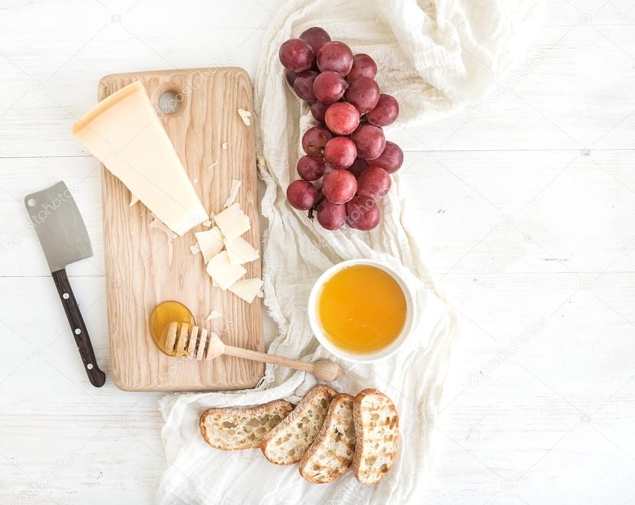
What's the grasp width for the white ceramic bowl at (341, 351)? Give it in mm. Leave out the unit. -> 98
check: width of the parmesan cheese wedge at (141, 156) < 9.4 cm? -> Yes.
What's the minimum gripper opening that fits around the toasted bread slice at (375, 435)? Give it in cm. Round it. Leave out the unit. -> 4
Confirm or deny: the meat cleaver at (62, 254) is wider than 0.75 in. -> Yes.
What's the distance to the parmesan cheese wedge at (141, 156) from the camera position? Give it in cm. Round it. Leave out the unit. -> 64
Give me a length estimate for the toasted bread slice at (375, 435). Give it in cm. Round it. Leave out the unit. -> 9
